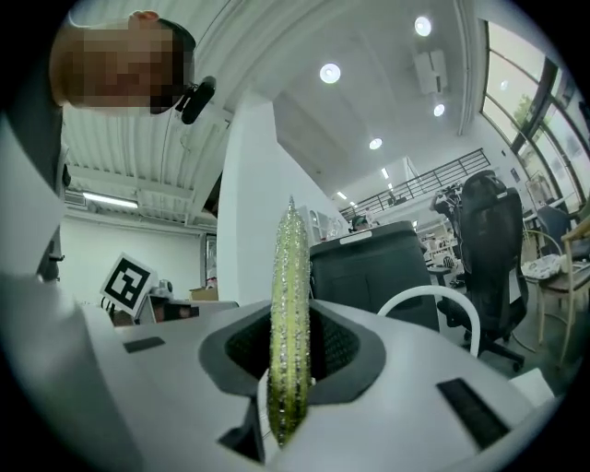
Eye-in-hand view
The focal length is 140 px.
Measured from the camera, pixel <262, 157> is 25 inches away.
Measured from the camera, pixel <252, 145> is 24 inches away.
Measured from the camera, pixel <374, 202> is 203 inches away.
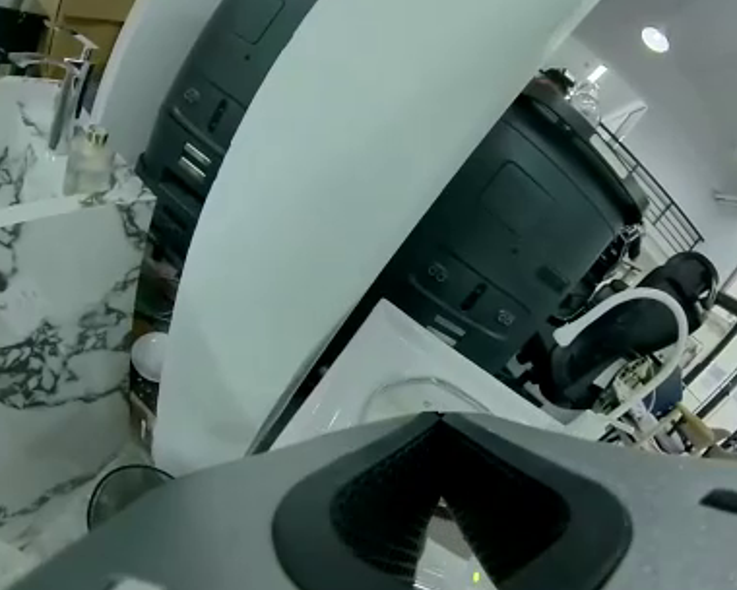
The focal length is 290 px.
Measured from the camera, pixel <613, 96> is 130 inches away.
Measured from the camera, pixel <361, 198> is 11 inches away.
Measured from the camera, pixel <189, 416> is 21 inches away.
